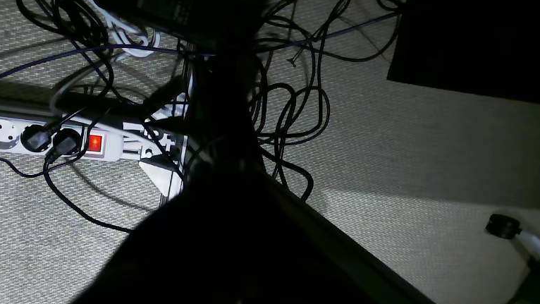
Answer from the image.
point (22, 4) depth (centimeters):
46
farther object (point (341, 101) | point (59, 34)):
point (341, 101)
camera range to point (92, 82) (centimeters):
50
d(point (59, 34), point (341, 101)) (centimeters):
44
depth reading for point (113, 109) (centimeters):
49
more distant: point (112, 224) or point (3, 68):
point (112, 224)
